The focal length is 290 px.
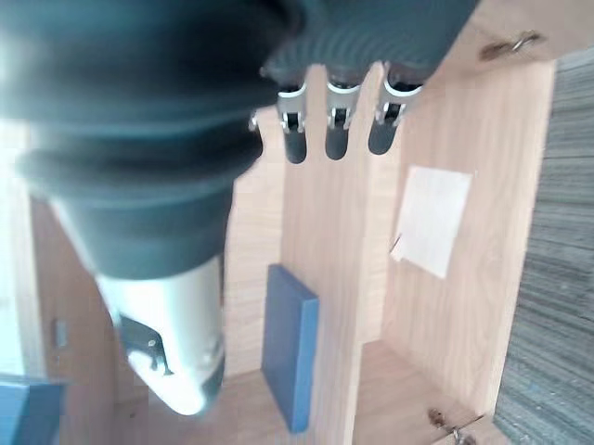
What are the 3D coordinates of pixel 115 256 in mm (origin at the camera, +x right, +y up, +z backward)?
(-42, -5, -74)

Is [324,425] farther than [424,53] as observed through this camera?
Yes

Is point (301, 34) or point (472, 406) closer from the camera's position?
point (301, 34)

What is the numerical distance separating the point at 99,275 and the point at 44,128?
4.2 centimetres

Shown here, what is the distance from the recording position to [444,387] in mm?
565

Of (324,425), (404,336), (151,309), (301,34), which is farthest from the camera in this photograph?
(404,336)

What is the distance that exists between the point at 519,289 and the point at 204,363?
21.29 inches

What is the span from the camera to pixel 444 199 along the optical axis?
1.768 feet

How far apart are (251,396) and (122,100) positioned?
0.592m

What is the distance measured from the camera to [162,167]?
59 millimetres

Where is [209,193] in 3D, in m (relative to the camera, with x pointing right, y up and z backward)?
(-0.018, 0.011, -0.071)

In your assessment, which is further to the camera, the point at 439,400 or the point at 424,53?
the point at 439,400

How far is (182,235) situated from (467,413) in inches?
25.92

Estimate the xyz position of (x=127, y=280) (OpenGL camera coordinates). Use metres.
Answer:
(-0.042, -0.012, -0.080)

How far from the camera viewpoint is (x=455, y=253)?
1.744 feet

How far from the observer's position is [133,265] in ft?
0.251

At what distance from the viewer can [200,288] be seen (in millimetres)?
91

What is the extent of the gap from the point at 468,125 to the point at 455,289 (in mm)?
288

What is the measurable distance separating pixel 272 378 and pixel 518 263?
46.2 cm

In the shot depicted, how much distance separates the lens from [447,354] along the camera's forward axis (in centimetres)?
55.5

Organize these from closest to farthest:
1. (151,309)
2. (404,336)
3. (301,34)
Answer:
(301,34), (151,309), (404,336)

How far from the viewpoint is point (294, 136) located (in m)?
0.170

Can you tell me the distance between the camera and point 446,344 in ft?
1.822
